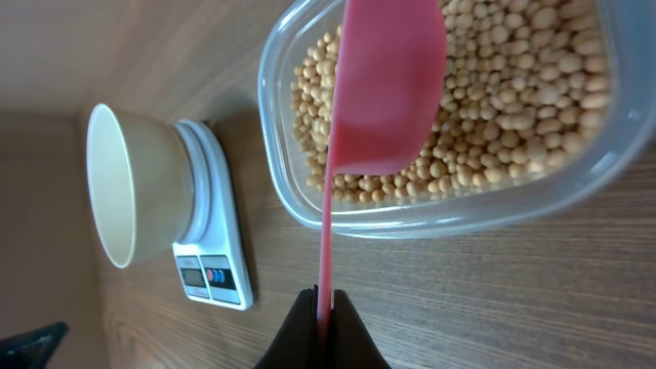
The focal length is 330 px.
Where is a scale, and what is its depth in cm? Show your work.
Position in the image: (208, 254)
Edges: (183, 119), (219, 306)
Size in pixels = sqrt((219 - 183)**2 + (306 - 119)**2) = 190 px
True size ~ 21.5 cm
Depth = focal length * true size / size in pixels = 330 * 21.5 / 190 = 37.3 cm
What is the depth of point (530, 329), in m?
0.170
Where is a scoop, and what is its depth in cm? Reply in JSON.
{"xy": [393, 47], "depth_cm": 10.7}
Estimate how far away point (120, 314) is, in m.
0.788
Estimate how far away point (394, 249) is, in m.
0.224
